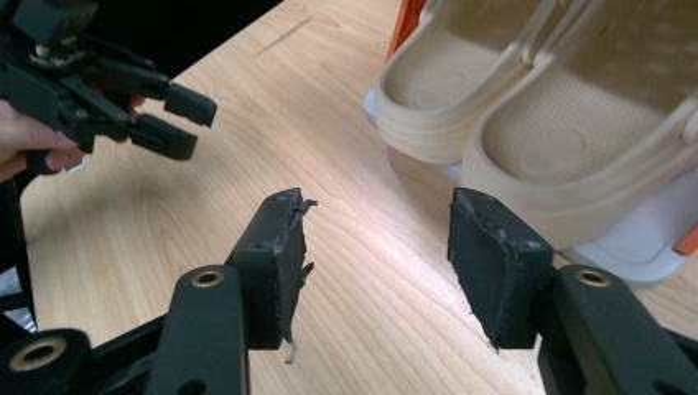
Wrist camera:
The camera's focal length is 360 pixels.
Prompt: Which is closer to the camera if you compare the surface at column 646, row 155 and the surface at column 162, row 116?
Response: surface at column 646, row 155

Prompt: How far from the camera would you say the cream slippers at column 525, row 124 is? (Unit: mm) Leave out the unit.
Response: 212

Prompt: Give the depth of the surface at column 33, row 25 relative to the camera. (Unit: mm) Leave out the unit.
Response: 219

